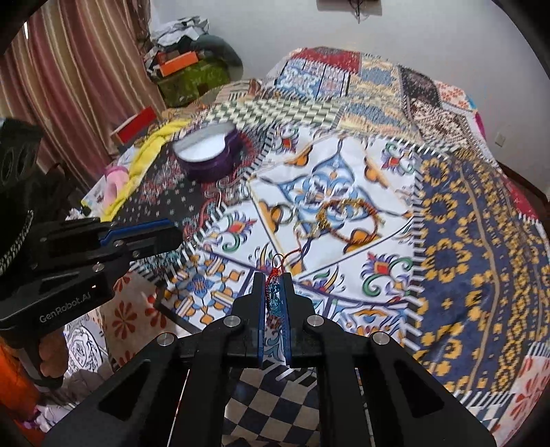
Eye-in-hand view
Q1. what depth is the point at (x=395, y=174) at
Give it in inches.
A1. Estimated at 8.1 in.

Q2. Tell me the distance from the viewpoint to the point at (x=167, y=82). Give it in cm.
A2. 124.4 cm, roughly.

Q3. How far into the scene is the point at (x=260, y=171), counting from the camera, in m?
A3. It's 0.252 m away.

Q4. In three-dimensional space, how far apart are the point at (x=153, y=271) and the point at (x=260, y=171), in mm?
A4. Straight line: 166 mm.

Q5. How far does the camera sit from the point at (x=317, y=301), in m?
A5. I'd estimate 0.151 m.

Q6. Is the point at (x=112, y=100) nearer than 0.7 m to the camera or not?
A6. no

